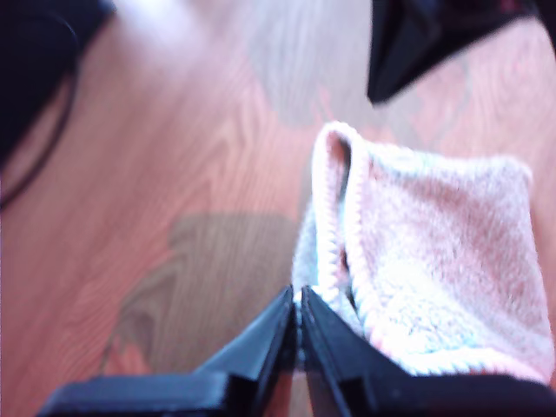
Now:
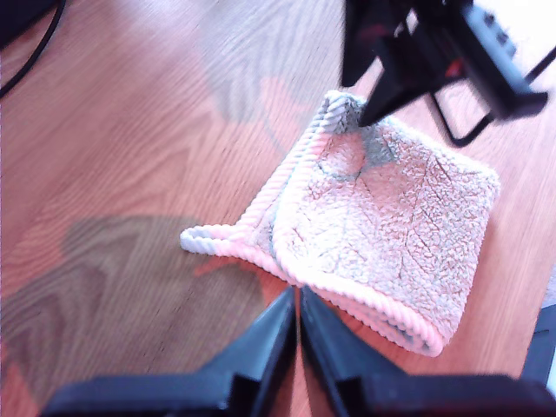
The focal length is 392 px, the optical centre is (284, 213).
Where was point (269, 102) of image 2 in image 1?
[283, 116]
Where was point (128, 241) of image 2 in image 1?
[169, 283]
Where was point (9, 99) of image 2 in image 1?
[48, 168]
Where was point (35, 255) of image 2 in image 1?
[92, 310]
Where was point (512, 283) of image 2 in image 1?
out of view
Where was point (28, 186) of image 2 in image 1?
[76, 246]
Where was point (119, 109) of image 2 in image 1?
[143, 156]
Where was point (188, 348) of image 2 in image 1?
hidden
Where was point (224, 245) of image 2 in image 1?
moved
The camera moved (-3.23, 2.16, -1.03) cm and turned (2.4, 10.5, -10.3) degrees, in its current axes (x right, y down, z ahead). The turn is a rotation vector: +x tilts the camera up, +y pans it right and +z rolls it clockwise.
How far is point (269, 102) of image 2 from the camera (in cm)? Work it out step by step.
Match in image 1: (283, 116)
Lens distortion: small
Corrected for the turn = (283, 116) rotated by (-2.4, -10.5, 10.3) degrees = (227, 127)
Disparity in x = 227 - 269 = -42 px
Pixels from centre = 227 - 284 = -57 px
Depth = (focal length * move right - pixels from centre * move ahead) / disparity = (392 * (-3.23) - (-57) * (-1.03)) / (-42) = (-1266.16 - 58.71) / (-42) = -1324.87 / (-42) = 31.5 cm
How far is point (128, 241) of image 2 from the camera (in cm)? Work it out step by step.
Match in image 1: (169, 283)
Lens distortion: small
Corrected for the turn = (169, 283) rotated by (-2.4, -10.5, 10.3) degrees = (71, 276)
Disparity in x = 71 - 128 = -57 px
Pixels from centre = 71 - 284 = -213 px
Depth = (focal length * move right - pixels from centre * move ahead) / disparity = (392 * (-3.23) - (-213) * (-1.03)) / (-57) = (-1266.16 - 219.39) / (-57) = -1485.55 / (-57) = 26.1 cm
